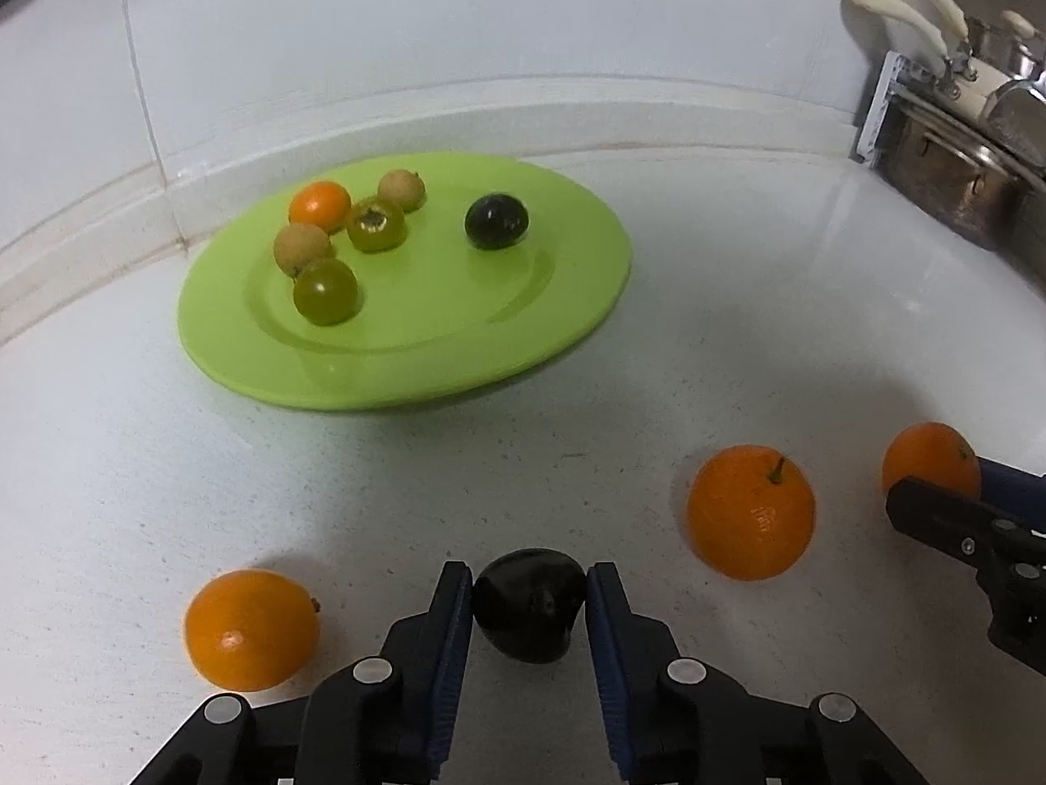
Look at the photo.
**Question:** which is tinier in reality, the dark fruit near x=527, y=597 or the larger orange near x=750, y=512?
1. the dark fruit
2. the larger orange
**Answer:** 1. the dark fruit

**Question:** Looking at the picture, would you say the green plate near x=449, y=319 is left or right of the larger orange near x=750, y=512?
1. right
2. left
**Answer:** 2. left

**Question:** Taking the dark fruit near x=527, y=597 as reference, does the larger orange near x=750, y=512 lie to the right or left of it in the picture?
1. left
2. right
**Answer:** 2. right

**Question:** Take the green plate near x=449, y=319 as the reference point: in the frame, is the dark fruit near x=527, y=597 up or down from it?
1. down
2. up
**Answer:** 1. down

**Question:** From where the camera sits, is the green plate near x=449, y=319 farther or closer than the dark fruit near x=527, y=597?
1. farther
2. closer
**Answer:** 1. farther

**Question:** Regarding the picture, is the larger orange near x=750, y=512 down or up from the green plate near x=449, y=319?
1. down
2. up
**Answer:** 1. down

